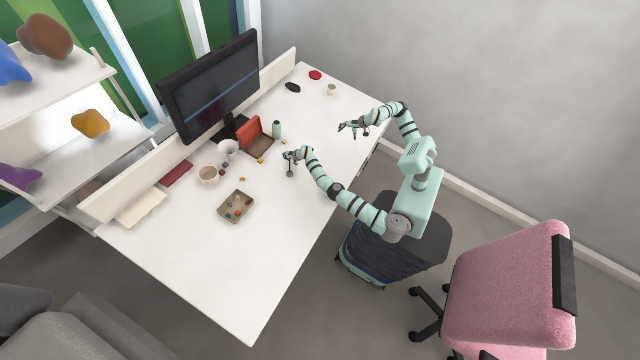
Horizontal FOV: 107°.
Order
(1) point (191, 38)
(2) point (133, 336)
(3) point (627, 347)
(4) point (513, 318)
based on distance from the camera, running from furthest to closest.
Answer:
(3) point (627, 347)
(1) point (191, 38)
(2) point (133, 336)
(4) point (513, 318)

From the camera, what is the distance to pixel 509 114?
185.1 cm

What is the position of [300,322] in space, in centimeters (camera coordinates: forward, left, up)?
(168.5, 13.7, -100.4)

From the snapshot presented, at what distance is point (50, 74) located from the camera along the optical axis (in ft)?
3.102

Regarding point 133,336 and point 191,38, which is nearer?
point 133,336

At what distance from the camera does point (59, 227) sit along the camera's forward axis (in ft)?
5.706

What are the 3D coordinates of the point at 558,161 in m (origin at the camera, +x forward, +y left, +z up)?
(1.914, -1.909, 0.148)

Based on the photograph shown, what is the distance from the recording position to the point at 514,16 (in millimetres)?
1460

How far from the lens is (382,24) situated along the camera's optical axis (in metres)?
1.850

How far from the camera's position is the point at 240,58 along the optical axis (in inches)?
49.03

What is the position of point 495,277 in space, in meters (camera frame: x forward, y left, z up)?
(1.117, -0.820, -0.455)

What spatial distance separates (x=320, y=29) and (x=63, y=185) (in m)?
2.079

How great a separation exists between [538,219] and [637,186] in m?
0.727

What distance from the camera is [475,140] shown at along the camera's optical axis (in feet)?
6.998

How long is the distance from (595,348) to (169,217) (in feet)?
10.776

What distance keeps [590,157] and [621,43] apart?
2.699 ft

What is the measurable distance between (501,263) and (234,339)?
5.332ft

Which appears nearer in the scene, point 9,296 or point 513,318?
point 513,318

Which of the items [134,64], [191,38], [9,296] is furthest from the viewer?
[191,38]

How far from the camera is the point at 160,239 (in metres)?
1.126

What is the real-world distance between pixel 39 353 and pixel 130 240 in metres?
0.592

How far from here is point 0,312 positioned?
999mm

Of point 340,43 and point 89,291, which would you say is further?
point 340,43
